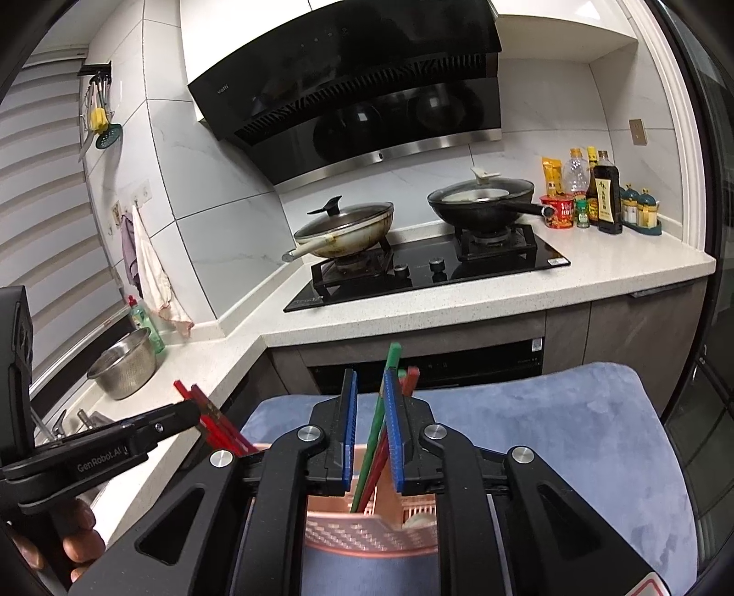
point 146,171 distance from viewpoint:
53.3 centimeters.
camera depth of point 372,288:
73.5 centimeters.
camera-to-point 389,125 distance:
79.8 centimeters.
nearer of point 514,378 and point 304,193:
Point 514,378.
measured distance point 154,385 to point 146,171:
59.0 centimeters.
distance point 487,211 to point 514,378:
41.8 centimeters.
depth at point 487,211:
63.8 centimeters.
